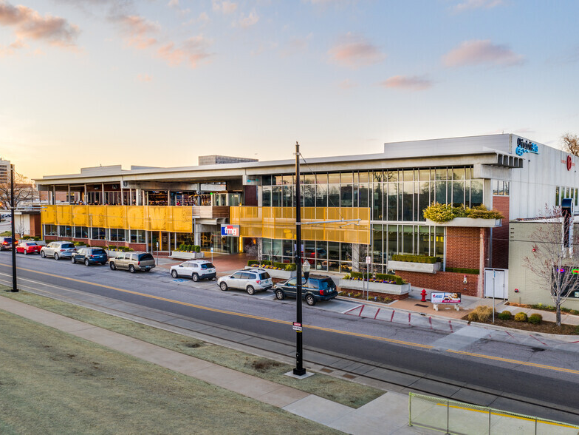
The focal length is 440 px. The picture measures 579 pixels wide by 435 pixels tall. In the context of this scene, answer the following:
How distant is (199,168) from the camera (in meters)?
50.2

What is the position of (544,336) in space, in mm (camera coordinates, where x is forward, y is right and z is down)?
(21370, 12287, 5743)

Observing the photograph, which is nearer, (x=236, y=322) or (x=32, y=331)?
(x=32, y=331)

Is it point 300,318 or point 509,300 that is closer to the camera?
point 300,318

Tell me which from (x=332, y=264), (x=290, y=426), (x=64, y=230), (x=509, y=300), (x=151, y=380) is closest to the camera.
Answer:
(x=290, y=426)

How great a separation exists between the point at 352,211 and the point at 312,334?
54.9ft

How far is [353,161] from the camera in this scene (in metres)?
37.4

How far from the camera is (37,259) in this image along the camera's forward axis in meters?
51.7

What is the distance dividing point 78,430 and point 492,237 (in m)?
29.9

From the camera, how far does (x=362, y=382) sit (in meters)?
15.5

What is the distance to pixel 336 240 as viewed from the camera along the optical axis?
3776 centimetres

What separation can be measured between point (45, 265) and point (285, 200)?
25.9m

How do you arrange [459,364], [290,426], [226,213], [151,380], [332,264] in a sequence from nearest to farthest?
1. [290,426]
2. [151,380]
3. [459,364]
4. [332,264]
5. [226,213]

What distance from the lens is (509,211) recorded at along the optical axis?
34.4 metres

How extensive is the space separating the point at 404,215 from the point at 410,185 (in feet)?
8.17

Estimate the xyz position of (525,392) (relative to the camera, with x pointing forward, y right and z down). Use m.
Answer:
(14.62, 7.77, 5.75)

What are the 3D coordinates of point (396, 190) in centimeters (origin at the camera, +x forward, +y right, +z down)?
(3628, 877, -220)

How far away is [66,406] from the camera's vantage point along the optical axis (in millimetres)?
11673

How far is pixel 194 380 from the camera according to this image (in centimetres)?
1503

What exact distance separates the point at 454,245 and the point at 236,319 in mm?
17279

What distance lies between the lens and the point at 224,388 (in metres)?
14.4

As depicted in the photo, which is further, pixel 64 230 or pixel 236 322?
pixel 64 230

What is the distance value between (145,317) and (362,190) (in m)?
21.1
